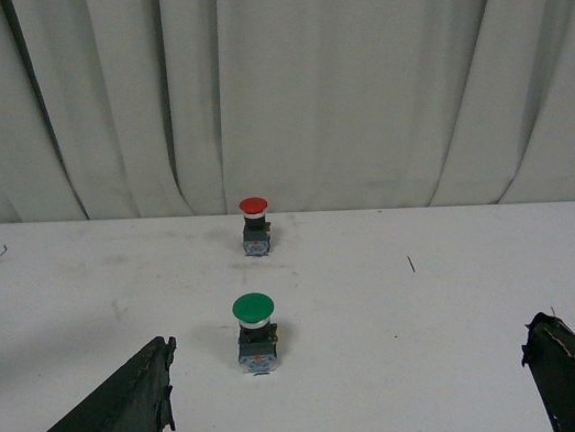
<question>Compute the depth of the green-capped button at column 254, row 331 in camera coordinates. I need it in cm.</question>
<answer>39.3</answer>
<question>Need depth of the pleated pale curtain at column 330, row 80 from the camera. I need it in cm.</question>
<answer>59.8</answer>
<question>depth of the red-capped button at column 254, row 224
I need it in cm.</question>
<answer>58.8</answer>
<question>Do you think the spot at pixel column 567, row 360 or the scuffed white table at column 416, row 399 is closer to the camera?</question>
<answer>spot at pixel column 567, row 360</answer>
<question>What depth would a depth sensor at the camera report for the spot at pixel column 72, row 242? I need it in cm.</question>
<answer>66.2</answer>
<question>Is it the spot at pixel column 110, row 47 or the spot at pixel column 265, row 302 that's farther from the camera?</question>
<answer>spot at pixel column 110, row 47</answer>
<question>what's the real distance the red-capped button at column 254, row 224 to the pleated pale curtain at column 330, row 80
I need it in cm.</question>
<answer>21.9</answer>
